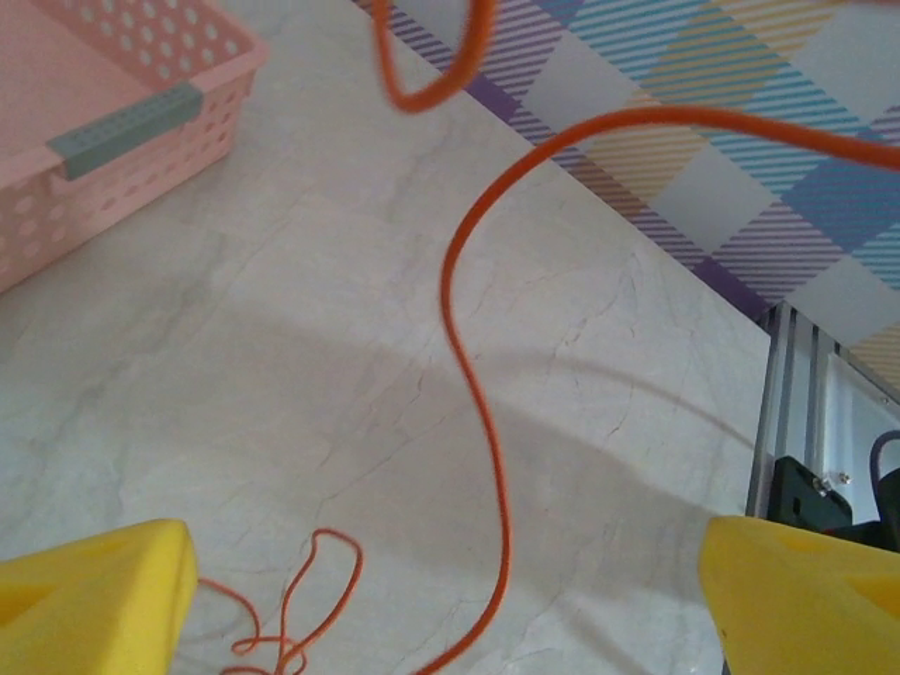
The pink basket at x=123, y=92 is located 386 mm from the end effector's fingertips.
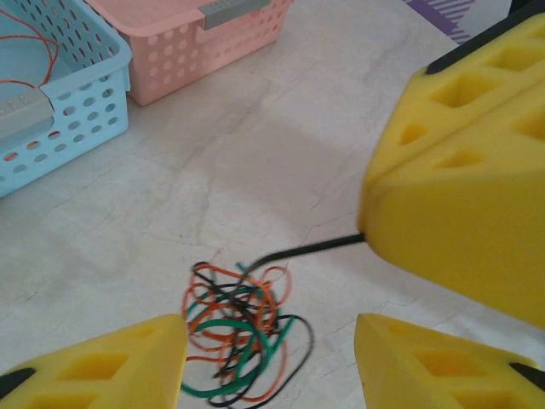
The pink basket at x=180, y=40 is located 250 mm from the end effector's fingertips.
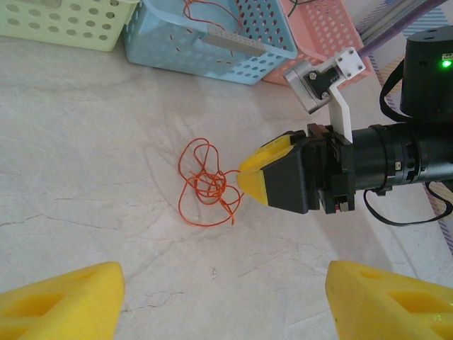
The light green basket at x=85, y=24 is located 269 mm from the end effector's fingertips.
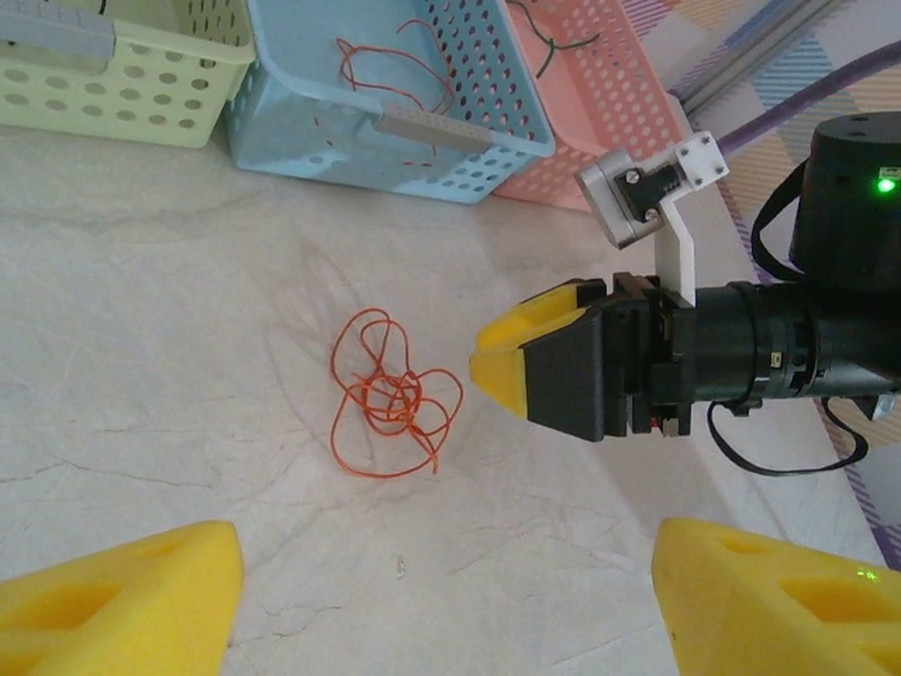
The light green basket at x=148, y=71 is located 263 mm from the end effector's fingertips.
